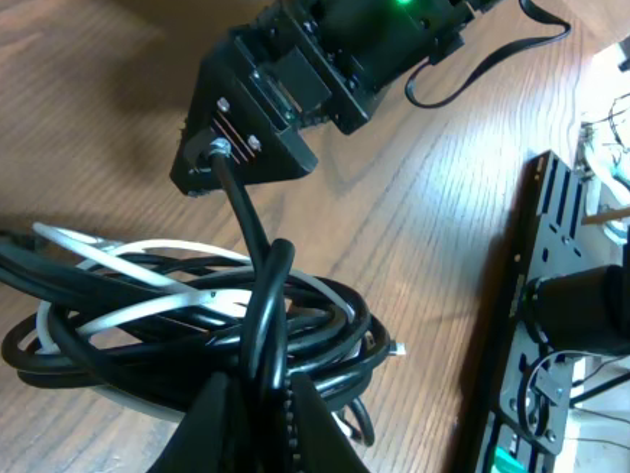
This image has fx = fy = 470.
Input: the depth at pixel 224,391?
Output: Somewhere near 0.082 m.
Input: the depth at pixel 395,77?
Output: Somewhere near 0.227 m.
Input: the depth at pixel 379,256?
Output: Somewhere near 0.368 m.
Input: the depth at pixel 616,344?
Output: Somewhere near 0.344 m.
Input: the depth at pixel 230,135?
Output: Somewhere near 0.203 m.
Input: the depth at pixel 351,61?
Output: Somewhere near 0.217 m.
